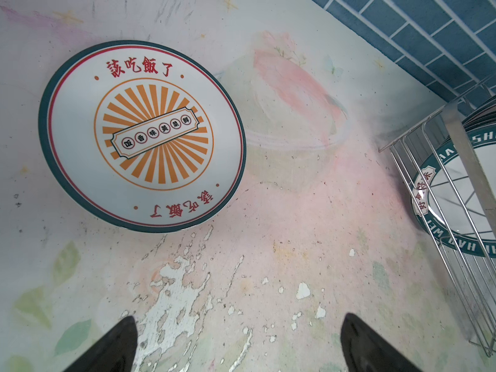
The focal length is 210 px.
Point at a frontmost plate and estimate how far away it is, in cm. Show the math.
Pixel: (143, 140)
Edges: (101, 218), (183, 54)
Size in the image = sqrt((183 - 101)^2 + (218 - 54)^2) = 183 px
Physical size ≈ 18.1 cm
Distance = focal length * physical size / size in the image = 210 * 18.1 / 183 = 20.8 cm
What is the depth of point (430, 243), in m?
0.380
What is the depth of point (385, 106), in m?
0.404
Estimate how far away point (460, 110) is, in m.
0.570
